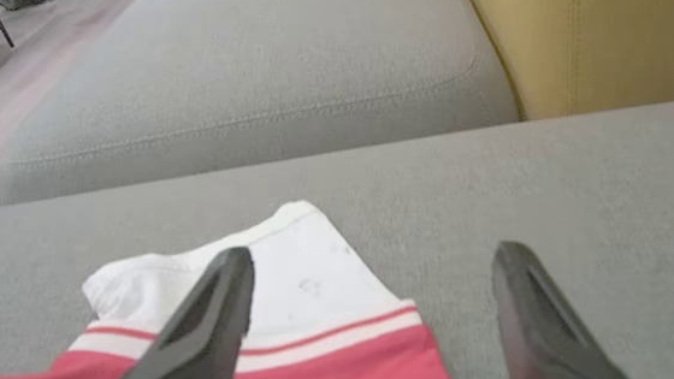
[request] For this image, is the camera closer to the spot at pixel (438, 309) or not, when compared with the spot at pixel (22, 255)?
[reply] yes
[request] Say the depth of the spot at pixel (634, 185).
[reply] about 0.303 metres
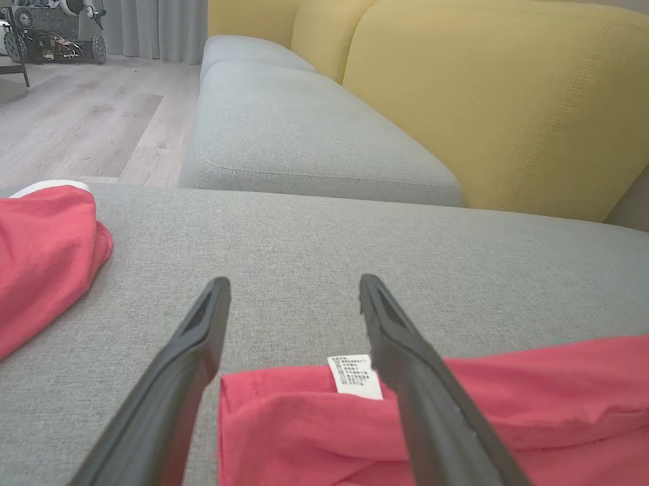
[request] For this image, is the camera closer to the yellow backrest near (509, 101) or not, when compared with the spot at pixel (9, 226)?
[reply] no
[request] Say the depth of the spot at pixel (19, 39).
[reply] about 2.015 metres
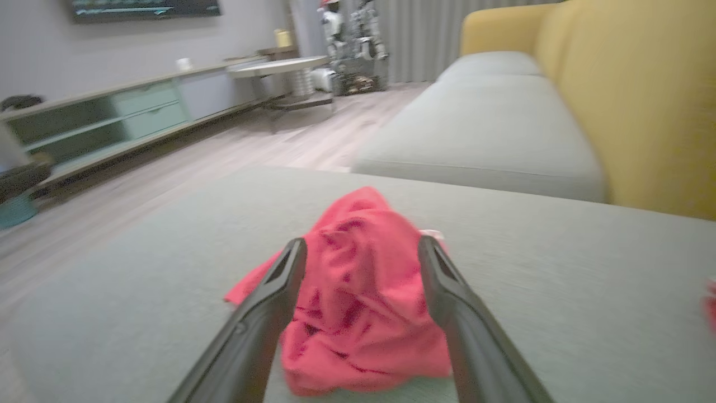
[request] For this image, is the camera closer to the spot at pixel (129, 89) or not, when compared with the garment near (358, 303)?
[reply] no
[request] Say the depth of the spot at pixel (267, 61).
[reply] about 2.737 metres
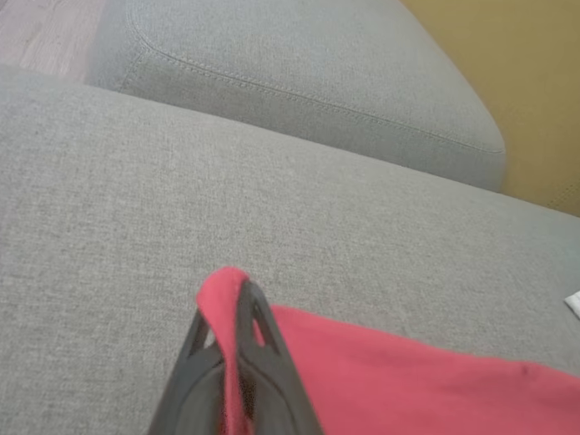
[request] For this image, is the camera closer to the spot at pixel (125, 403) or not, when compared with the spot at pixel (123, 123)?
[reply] yes
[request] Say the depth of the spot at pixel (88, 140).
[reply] about 0.216 metres
